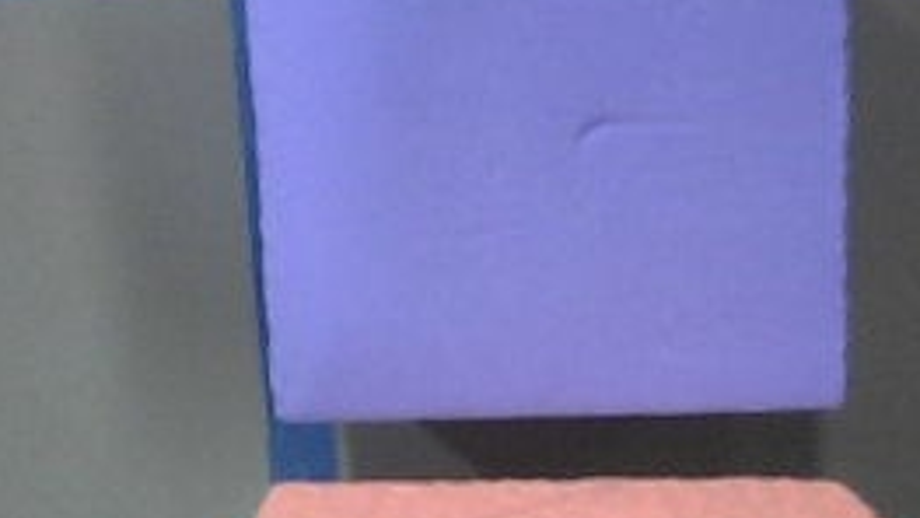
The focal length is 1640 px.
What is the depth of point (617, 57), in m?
0.164
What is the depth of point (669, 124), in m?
0.165
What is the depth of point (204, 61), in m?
0.227
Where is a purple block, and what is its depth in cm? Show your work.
Location: (547, 57)
Edge pixels: (259, 132), (843, 113)
Span in the image = √((843 − 259)² + (132 − 113)²) = 584 px
True span ≈ 5.9 cm
Distance = focal length × true span ÷ span in the image = 1640 × 5.9 ÷ 584 = 16.6 cm
